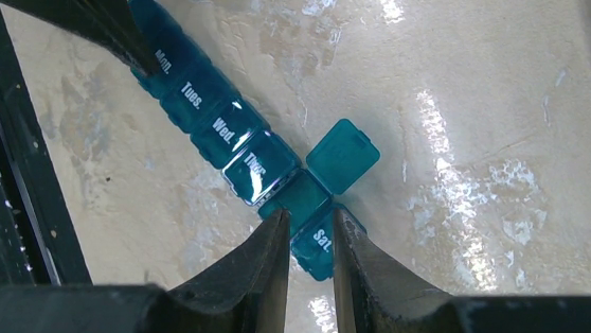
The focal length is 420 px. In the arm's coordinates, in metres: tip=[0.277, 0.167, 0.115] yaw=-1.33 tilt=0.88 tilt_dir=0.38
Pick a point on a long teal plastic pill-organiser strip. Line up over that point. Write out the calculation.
Long teal plastic pill-organiser strip: pixel (261, 169)
Where the gripper would land: (335, 198)
Gap right in the image: about -0.043 m
Gap up in the image: about 0.016 m
Image right, in the arm's axes = (cos(yaw), sin(yaw)) = (cos(-1.33), sin(-1.33)) = (0.238, -0.971)
Image up, in the arm's axes = (-sin(yaw), cos(yaw)) = (0.971, 0.238)
Move = gap right * image right + gap up * image up = -0.043 * (0.238, -0.971) + 0.016 * (0.971, 0.238) = (0.005, 0.046) m
New position = tip + move = (0.277, 0.167) + (0.005, 0.046) = (0.282, 0.213) m
Length of the move = sqrt(0.005^2 + 0.046^2) = 0.046 m
Lined up before moving (within 0.02 m)? 0.046 >= 0.02, so no
